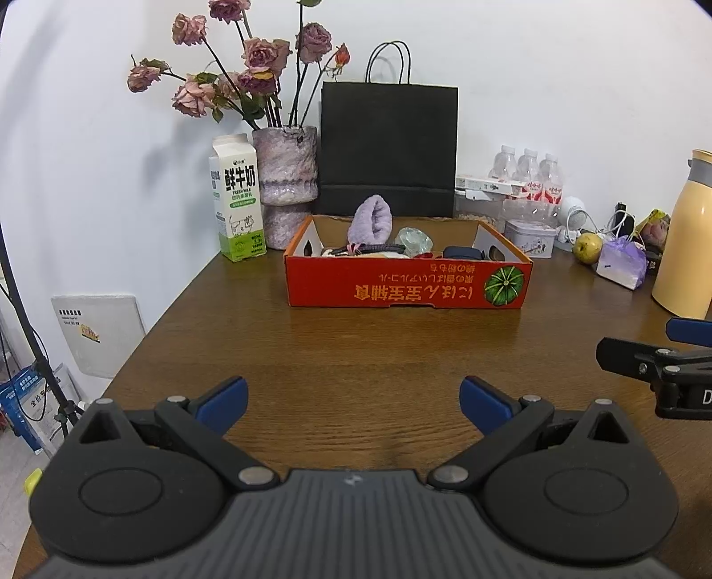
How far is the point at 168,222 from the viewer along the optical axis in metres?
0.71

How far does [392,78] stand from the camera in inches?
23.21

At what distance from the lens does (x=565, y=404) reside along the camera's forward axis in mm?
261

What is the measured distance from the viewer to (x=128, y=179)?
65.6cm

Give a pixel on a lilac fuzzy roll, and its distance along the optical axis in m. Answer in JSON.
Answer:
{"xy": [372, 218], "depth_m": 0.566}

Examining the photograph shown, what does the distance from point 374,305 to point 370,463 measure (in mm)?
234

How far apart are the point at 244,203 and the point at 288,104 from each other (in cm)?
25.2

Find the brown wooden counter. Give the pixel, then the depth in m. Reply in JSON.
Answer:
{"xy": [356, 348], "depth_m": 0.355}

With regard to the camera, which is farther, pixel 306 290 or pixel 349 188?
pixel 349 188

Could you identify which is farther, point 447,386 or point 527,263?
point 527,263

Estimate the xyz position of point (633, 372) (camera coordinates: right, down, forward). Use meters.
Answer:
(0.142, 0.038, 0.120)

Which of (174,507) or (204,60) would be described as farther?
(204,60)

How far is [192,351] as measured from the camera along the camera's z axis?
1.124 ft

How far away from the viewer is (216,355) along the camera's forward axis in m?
0.34

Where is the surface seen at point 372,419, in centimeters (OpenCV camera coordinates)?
(1.5, 10.2, 26.4)

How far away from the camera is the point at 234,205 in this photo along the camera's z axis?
54.6 cm

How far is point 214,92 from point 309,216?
28.3 cm

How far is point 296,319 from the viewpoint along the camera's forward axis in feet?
1.33

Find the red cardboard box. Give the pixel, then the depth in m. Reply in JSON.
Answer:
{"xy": [407, 283], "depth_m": 0.410}

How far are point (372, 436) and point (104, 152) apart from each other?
896 mm
